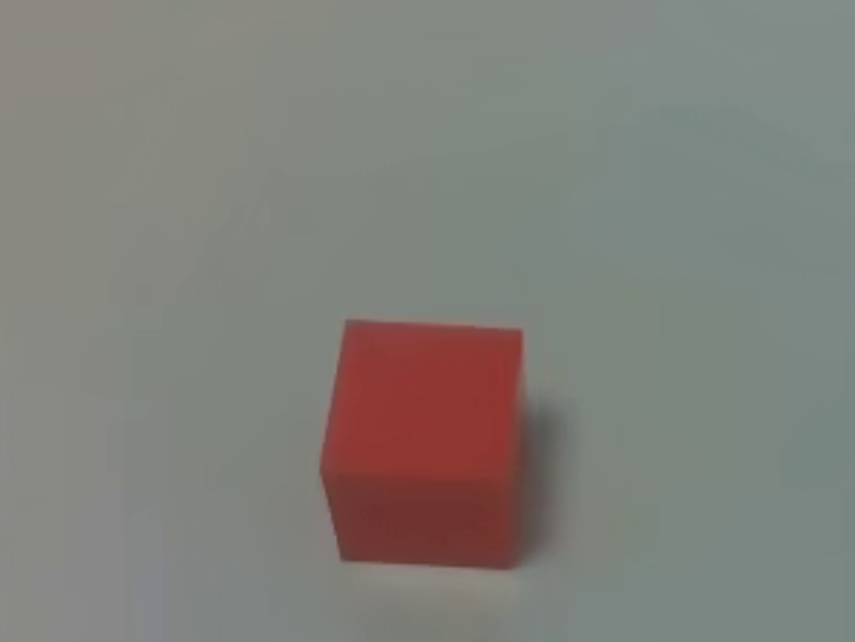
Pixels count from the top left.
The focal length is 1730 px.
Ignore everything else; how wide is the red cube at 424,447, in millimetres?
~44 millimetres
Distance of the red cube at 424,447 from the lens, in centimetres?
~37.6 centimetres
